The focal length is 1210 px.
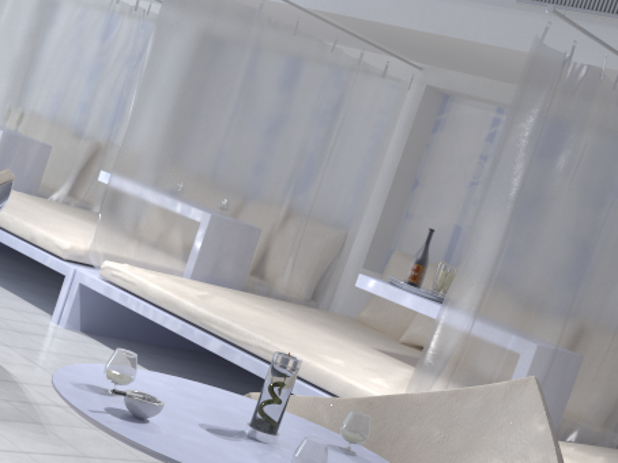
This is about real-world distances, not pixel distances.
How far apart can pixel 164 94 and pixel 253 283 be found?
1382 millimetres

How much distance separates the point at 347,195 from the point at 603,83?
104 inches

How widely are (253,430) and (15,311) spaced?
12.4 feet

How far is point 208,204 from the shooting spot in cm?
657

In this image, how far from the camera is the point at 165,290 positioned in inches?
221

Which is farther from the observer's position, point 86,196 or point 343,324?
point 86,196

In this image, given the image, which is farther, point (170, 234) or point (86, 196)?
point (86, 196)

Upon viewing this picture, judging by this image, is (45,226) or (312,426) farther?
(45,226)

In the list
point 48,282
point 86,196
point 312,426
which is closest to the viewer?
point 312,426

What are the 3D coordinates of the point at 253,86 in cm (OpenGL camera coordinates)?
(-30, 78, -652)

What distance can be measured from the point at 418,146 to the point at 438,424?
4.09 metres

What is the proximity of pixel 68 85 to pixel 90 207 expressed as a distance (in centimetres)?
96

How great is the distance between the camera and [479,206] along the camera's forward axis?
459cm

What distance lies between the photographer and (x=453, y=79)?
23.9ft

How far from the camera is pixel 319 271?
733 cm

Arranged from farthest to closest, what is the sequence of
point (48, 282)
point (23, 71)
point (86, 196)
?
point (86, 196)
point (23, 71)
point (48, 282)

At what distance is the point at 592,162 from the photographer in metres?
4.97

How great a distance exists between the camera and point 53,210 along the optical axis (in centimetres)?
762

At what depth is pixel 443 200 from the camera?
24.3 ft

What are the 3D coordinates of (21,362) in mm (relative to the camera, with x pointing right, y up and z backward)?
(-1187, -542, -4935)

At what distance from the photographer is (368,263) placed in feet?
24.5

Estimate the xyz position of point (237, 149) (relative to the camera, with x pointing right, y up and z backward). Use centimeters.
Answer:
(-39, 44, -657)

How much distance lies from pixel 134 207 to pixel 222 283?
828 mm
